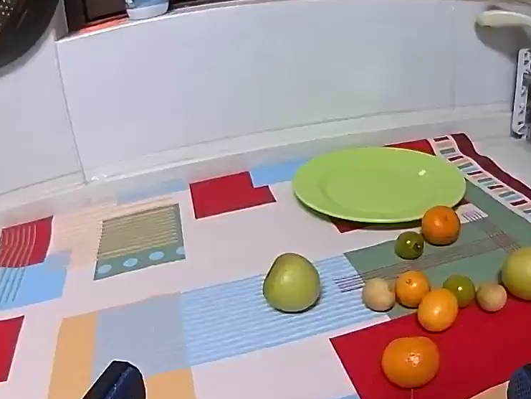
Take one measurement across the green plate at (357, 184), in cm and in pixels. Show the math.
Real size ≈ 22.1 cm
Edges: (292, 185), (464, 185)
Size in pixels = 464 − 292 = 172 px
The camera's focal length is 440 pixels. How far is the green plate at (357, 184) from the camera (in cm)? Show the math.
Distance from the camera = focal length × real size ÷ size in pixels = 440 × 22.1 ÷ 172 = 56.5 cm
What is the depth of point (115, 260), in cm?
46.1
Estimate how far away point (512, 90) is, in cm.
72.8
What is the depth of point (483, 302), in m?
0.358
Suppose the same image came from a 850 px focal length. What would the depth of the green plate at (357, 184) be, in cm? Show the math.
Distance from the camera = focal length × real size ÷ size in pixels = 850 × 22.1 ÷ 172 = 109.2 cm
